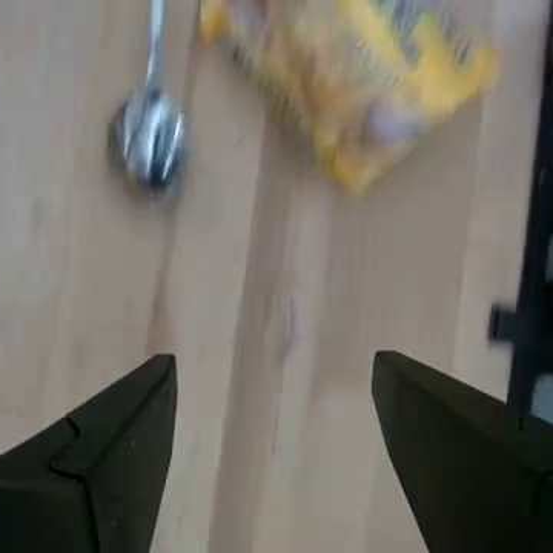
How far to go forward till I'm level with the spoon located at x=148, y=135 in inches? 6.0
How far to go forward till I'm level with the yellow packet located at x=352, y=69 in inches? 6.5
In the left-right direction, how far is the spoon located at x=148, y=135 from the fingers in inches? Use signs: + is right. -1.9
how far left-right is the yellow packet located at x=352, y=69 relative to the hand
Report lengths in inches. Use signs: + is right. +2.0
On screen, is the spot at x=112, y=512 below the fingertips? yes
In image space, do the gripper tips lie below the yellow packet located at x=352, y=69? yes
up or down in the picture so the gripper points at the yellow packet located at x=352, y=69 up
